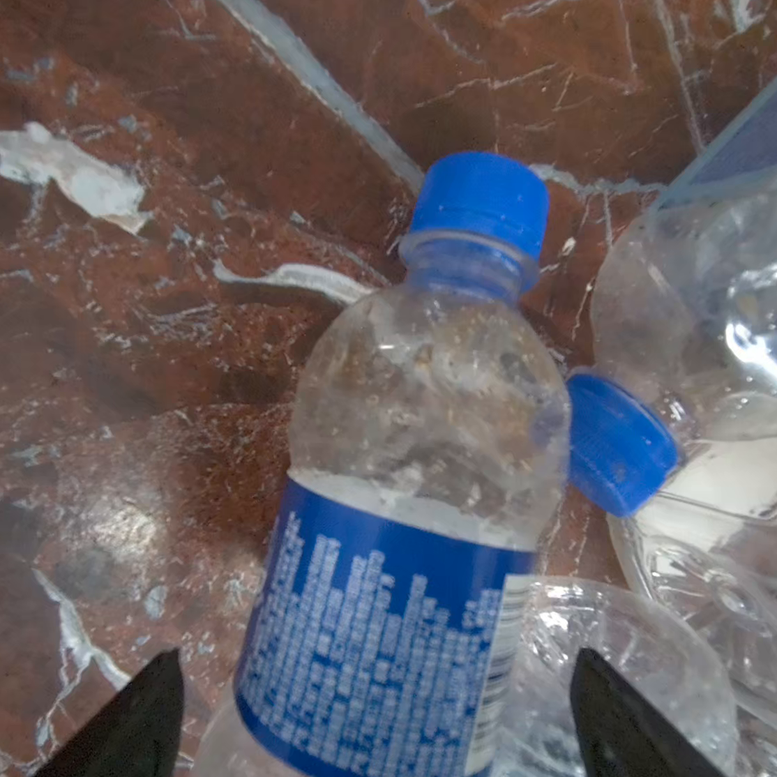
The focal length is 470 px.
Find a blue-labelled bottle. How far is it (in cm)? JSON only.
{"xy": [352, 732], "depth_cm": 7.6}
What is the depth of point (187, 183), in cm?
11.2
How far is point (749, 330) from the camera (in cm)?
9.6
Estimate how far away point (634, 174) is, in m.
0.135
